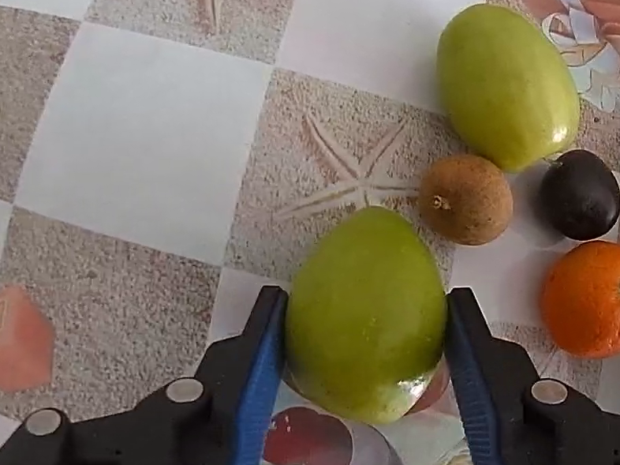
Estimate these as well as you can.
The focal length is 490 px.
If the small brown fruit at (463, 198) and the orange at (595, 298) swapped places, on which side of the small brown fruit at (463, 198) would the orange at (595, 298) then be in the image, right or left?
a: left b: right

a

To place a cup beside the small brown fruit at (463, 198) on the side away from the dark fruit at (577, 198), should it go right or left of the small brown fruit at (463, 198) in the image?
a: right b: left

b

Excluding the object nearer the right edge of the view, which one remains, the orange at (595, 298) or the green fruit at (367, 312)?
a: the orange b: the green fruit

b

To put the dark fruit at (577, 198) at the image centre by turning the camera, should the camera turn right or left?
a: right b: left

a

